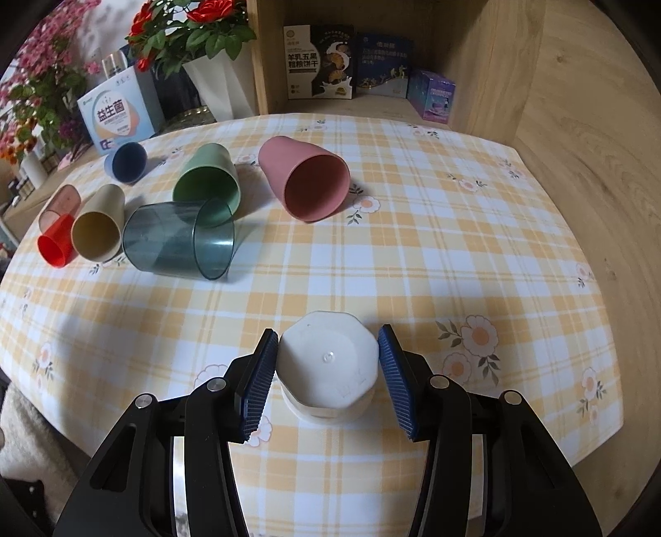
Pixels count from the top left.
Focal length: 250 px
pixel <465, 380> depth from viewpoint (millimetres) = 164
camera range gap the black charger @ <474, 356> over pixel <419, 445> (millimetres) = not in the image
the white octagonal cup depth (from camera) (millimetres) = 106
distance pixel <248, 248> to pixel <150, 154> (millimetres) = 391
